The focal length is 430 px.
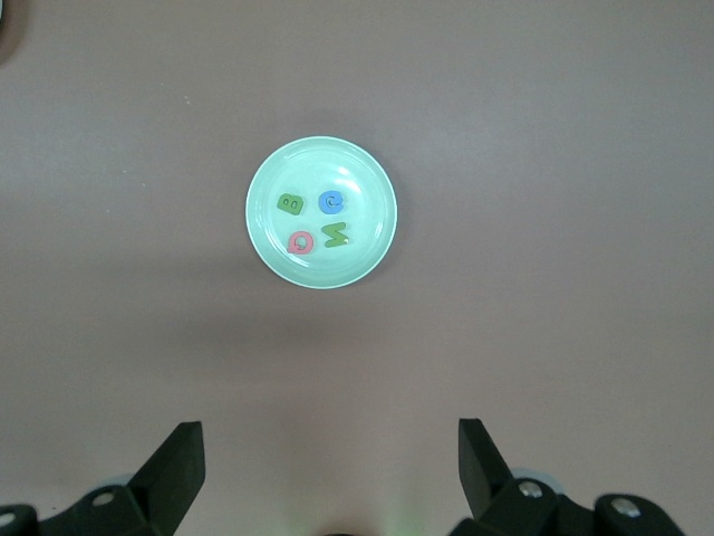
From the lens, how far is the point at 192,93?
56.8 centimetres

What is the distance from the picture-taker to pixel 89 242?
0.605m

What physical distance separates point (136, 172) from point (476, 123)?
1.520ft

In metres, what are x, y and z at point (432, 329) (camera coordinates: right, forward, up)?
(0.103, 0.613, -0.085)

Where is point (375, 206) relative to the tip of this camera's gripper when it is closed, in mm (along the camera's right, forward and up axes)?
(32, 417, 145)

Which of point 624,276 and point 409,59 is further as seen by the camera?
point 624,276

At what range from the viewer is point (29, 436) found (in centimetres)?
65.5

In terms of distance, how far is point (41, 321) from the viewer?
0.625 meters

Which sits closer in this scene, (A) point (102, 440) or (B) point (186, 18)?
(B) point (186, 18)

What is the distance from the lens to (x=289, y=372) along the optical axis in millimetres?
628

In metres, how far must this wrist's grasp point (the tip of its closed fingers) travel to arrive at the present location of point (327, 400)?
0.489

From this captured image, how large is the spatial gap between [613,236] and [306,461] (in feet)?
1.794

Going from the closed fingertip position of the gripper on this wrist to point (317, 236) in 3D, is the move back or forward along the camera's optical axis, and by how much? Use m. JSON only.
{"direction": "forward", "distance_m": 0.427}

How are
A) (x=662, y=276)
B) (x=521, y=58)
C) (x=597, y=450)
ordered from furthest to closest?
1. (x=597, y=450)
2. (x=662, y=276)
3. (x=521, y=58)

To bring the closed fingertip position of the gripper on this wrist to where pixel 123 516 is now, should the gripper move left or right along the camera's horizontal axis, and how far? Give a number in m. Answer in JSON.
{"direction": "left", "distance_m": 0.042}

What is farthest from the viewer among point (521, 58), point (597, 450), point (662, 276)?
point (597, 450)

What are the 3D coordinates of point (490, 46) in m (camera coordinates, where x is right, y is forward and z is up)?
(0.168, 0.549, 0.286)

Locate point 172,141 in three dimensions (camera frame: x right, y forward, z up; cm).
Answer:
(-25.2, 57.9, 17.3)

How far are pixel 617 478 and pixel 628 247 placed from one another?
0.350m

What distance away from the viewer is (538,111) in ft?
1.838

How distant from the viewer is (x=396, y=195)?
0.584 meters

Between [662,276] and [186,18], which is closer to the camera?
[186,18]

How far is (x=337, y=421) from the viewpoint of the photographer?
0.639 meters

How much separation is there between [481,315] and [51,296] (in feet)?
2.026

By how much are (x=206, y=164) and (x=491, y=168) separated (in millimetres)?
382

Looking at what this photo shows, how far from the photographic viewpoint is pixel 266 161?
0.554 meters

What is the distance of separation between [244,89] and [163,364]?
15.97 inches
